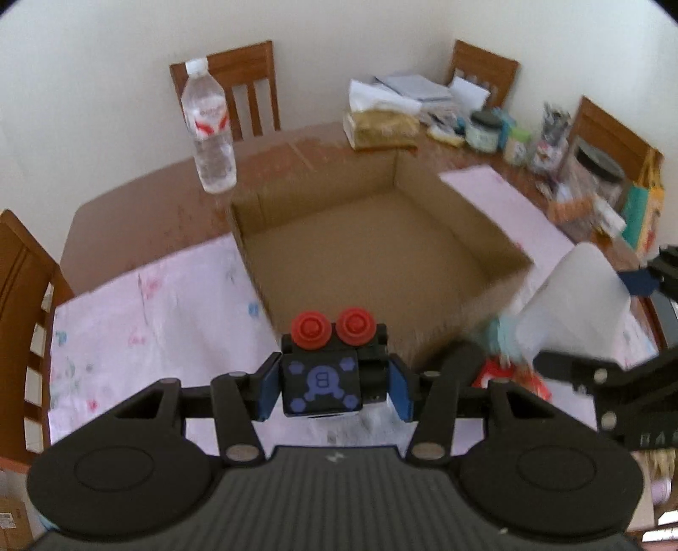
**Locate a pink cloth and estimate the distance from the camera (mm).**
<148, 318>, 320 mm

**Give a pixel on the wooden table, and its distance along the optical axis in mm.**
<140, 199>, 479 mm

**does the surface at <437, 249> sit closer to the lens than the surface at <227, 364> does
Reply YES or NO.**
NO

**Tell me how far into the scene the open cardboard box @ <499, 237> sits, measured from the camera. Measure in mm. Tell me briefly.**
The camera is separated from the open cardboard box @ <499, 237> by 301 mm.

